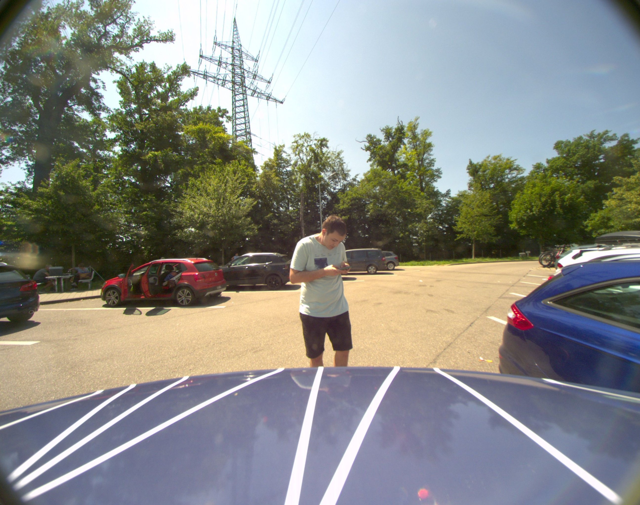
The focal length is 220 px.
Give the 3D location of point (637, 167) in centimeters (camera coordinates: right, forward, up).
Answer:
(1952, 1387, 542)

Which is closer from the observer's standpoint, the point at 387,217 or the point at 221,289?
the point at 221,289

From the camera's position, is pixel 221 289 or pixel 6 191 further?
pixel 6 191

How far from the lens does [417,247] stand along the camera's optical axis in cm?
3400

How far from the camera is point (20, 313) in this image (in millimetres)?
5218

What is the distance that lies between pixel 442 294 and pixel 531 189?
94.2 ft

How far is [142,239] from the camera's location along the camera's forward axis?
1885 centimetres

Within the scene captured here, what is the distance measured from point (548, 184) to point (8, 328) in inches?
1586

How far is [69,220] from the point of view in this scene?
1177cm

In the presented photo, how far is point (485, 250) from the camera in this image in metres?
36.5

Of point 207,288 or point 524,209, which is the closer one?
point 207,288

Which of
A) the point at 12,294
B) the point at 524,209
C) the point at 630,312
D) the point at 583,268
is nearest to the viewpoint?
the point at 630,312

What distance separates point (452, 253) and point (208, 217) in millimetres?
33934

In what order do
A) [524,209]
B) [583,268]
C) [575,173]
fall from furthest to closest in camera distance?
[575,173] > [524,209] > [583,268]

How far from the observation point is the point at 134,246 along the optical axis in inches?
759

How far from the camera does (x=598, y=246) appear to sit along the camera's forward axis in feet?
24.9

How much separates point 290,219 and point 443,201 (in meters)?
28.5

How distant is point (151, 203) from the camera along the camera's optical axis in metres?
20.2

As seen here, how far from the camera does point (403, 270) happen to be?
718 inches

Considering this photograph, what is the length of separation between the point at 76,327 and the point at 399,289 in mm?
10282

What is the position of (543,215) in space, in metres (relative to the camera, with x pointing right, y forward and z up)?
(23.68, 23.93, 4.15)

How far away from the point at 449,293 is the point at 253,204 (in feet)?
62.6

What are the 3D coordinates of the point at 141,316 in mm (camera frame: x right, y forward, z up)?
(-5182, 6470, -1764)
